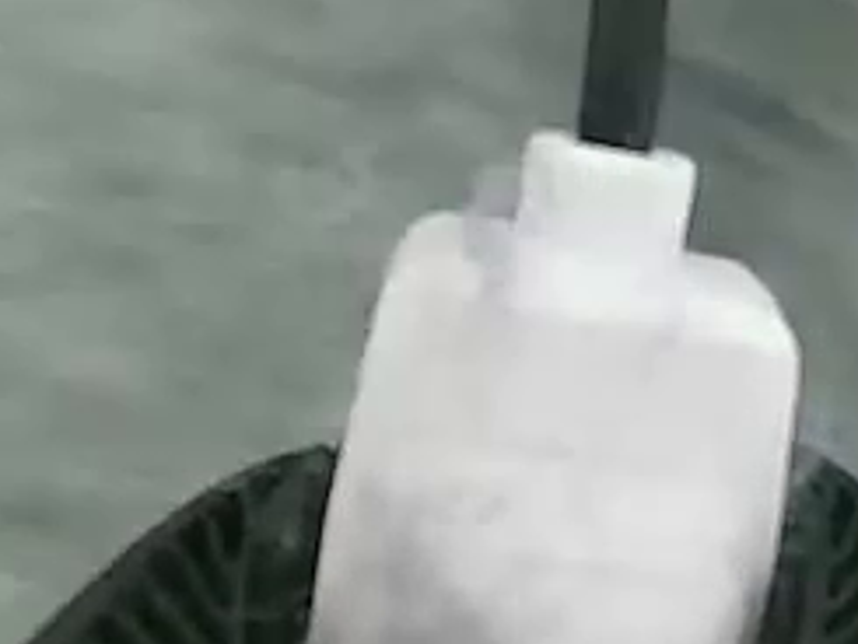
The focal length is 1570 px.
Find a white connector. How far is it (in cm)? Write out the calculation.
Location: (555, 509)
Edges: (328, 522), (765, 585)
Span in pixels = √((765 - 328)² + (585 - 522)²) = 442 px
True span ≈ 3.2 cm
Distance = focal length · true span / span in pixels = 1570 · 3.2 / 442 = 11.4 cm
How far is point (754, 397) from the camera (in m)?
0.116
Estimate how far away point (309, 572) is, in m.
0.117
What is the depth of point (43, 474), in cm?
18.5
